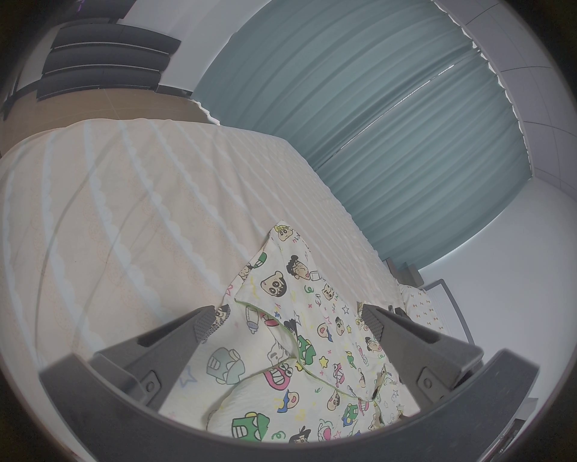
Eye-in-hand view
Question: Distance of pixel [312, 174] from the lens? [cm] Just the number.
Answer: 101.5

Question: is pixel [394, 173] nearer to camera compared to pixel [372, 235]
Answer: yes

Question: how far away is pixel [406, 260] from the camera in this shot
[cm] Just the number.
Answer: 156.8

Question: Depth reading at pixel [157, 159]? [cm] Just the number.
Answer: 21.3

Question: Estimate the distance from the camera to pixel [179, 298]. [cm] Just the number.
Answer: 14.7

